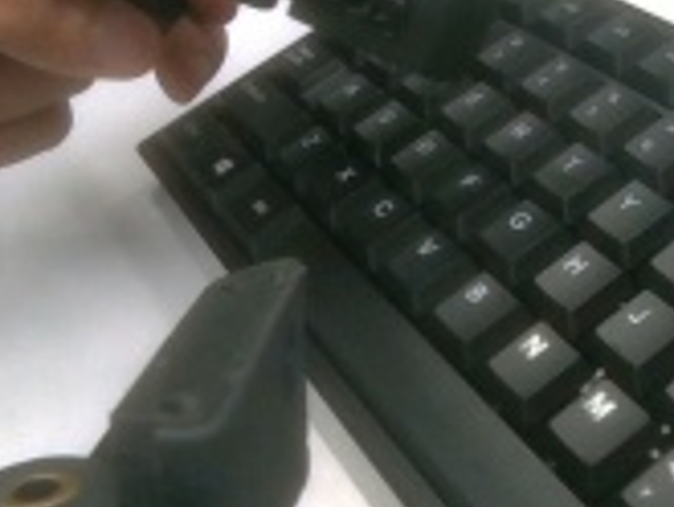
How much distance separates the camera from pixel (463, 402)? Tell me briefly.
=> Roughly 16.8 cm.
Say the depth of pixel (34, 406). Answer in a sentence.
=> Its depth is about 23.5 cm.
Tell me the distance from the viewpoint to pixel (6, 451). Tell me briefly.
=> About 22.7 cm.
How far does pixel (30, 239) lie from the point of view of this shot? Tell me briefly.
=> 28.4 cm, roughly.
